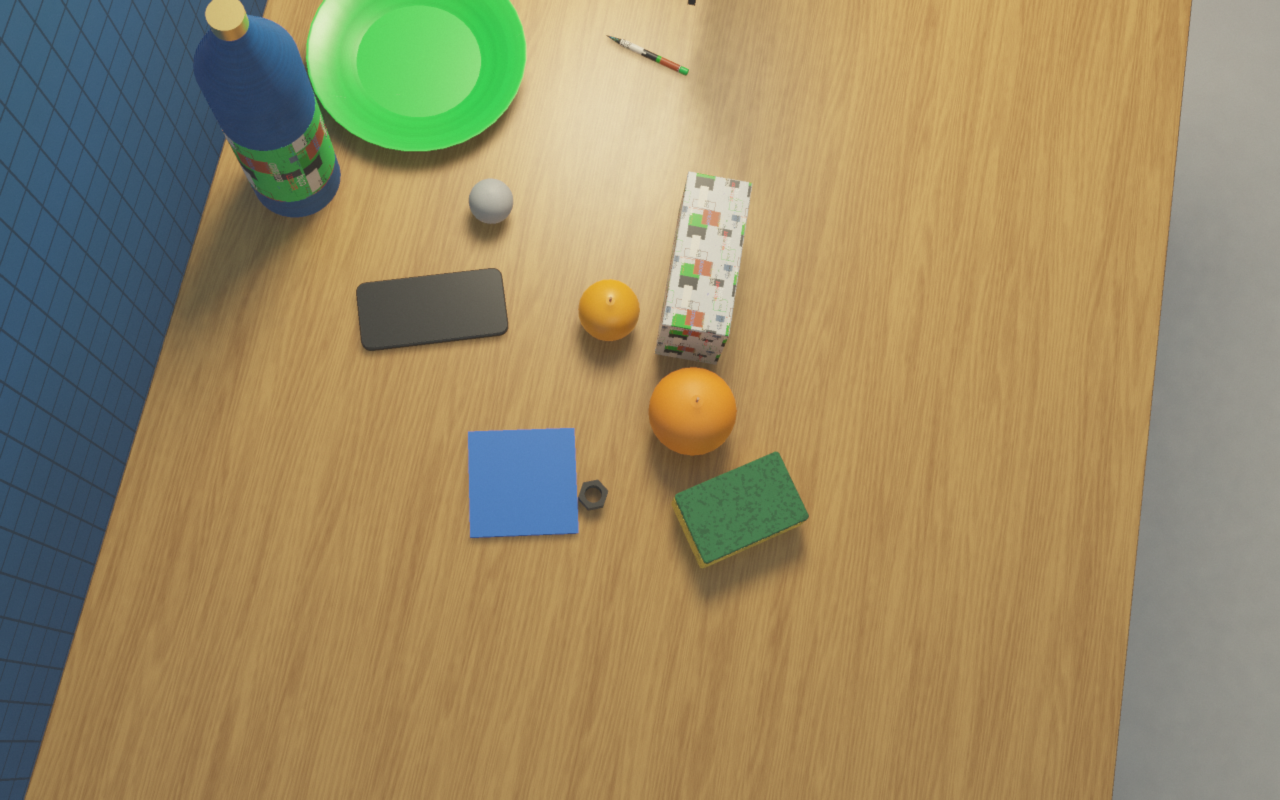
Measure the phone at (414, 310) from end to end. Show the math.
Real span: about 14.3 cm
Edge pixels: (359, 317), (505, 300)
Apparent span = sqrt((505 - 359)^2 + (317 - 300)^2) = 147 px
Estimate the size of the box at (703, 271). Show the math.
Real span: about 17.6 cm
Edge pixels: (689, 359), (719, 177)
Apparent span = sqrt((719 - 689)^2 + (359 - 177)^2) = 184 px
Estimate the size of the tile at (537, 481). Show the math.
Real span: about 10.2 cm
Edge pixels: (469, 484), (576, 480)
Apparent span = sqrt((576 - 469)^2 + (484 - 480)^2) = 107 px
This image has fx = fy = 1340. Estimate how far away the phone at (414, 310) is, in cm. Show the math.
Depth = focal length * real span / apparent span = 1340 * 14.3 / 147 = 130.4 cm
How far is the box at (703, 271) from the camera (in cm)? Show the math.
Depth = focal length * real span / apparent span = 1340 * 17.6 / 184 = 128.2 cm
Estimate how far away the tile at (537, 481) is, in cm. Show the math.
Depth = focal length * real span / apparent span = 1340 * 10.2 / 107 = 127.7 cm
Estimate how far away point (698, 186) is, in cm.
127.2
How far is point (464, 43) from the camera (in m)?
1.39
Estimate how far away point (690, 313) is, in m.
1.24
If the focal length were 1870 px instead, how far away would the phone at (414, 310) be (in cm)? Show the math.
Depth = focal length * real span / apparent span = 1870 * 14.3 / 147 = 181.9 cm
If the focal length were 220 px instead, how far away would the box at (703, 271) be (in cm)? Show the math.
Depth = focal length * real span / apparent span = 220 * 17.6 / 184 = 21.0 cm
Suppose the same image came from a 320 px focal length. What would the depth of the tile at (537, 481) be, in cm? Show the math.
Depth = focal length * real span / apparent span = 320 * 10.2 / 107 = 30.5 cm
